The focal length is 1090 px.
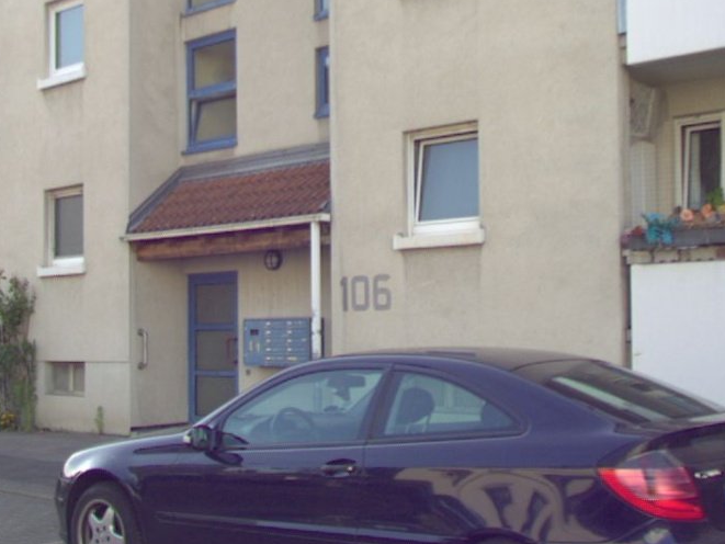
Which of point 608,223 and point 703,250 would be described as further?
point 608,223

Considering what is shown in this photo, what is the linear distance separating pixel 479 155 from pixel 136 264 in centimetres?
548

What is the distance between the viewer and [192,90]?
15.8m

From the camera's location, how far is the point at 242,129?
16844 millimetres

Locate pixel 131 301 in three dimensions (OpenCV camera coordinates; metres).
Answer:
(-3.17, 0.39, 14.78)

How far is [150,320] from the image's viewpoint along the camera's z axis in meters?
15.0

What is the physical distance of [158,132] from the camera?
1530 cm

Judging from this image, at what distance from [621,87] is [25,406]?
32.4 ft

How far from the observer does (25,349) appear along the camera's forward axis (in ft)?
52.6

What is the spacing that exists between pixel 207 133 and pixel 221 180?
4.78 feet

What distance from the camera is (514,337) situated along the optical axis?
1100cm

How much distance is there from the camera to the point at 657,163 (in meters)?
11.4

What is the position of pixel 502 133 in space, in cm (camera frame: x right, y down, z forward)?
(140, -136, 1118)

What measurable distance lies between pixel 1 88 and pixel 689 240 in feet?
37.0

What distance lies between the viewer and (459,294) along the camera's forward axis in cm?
1142

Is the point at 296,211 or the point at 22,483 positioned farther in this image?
the point at 296,211

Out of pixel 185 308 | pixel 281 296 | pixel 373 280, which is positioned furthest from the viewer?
pixel 185 308

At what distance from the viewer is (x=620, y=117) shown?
34.1ft

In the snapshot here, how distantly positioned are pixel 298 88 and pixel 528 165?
14.1ft

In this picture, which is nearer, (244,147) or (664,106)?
(664,106)

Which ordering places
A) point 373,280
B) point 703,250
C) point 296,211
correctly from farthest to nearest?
point 296,211
point 373,280
point 703,250

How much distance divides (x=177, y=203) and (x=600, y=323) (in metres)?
6.89

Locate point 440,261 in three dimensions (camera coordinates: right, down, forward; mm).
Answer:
(802, -102, 11603)
